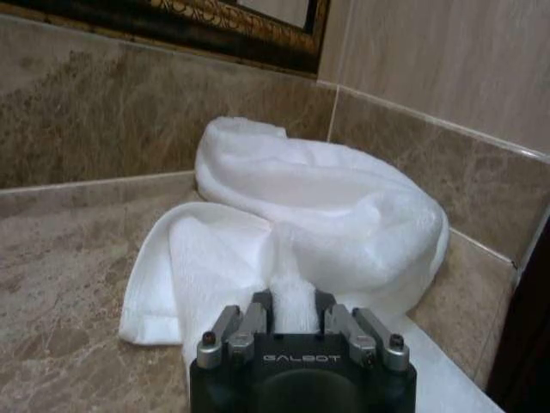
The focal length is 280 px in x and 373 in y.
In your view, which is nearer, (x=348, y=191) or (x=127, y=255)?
(x=127, y=255)

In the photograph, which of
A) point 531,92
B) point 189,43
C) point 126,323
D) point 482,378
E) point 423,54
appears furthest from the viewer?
point 423,54

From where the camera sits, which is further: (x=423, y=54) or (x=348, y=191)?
(x=423, y=54)

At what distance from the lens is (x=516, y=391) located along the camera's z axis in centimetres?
40.6

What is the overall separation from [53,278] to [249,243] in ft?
0.47

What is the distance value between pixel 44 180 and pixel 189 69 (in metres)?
0.18

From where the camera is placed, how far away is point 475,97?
16.65 inches

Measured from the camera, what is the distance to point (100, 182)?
1.034 ft

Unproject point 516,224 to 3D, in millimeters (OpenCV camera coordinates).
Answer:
(338, 15, 391)

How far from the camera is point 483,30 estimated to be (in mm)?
411

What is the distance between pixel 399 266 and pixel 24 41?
1.140 feet

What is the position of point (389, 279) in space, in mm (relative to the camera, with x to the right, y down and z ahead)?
(86, 39, 212)

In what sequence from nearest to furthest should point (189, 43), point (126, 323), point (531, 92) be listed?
point (126, 323), point (189, 43), point (531, 92)

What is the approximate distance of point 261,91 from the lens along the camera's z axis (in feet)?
1.43

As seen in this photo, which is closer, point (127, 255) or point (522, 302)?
point (127, 255)

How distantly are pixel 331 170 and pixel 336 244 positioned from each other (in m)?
0.08

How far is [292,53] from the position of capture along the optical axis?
17.83 inches

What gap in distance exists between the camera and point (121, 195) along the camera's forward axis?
12.08 inches

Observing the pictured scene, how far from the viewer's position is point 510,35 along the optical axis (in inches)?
15.43

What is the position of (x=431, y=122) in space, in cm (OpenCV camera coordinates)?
(25.3, -10.7, 45.5)

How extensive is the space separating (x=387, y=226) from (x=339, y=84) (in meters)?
0.39

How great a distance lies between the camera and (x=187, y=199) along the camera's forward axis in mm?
334

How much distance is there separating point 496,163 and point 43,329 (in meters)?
0.52
